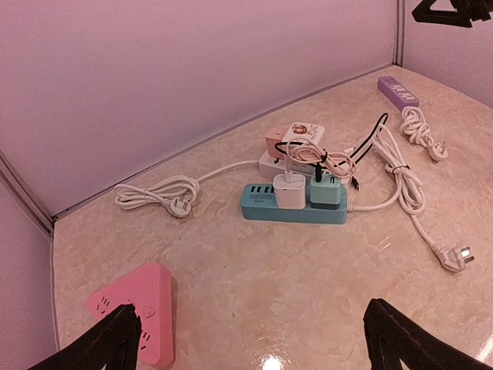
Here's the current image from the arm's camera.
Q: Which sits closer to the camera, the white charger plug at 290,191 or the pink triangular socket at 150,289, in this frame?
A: The pink triangular socket is nearer.
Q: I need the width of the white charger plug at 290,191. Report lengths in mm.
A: It measures about 42 millimetres.
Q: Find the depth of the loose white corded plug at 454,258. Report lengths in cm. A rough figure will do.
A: Close to 27 centimetres.
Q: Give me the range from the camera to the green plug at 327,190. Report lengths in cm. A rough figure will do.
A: I'd estimate 34 centimetres.
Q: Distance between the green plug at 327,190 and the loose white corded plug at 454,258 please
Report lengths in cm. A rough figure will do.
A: My estimate is 20 centimetres.
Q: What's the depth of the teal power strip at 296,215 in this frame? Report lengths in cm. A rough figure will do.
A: I'd estimate 39 centimetres.
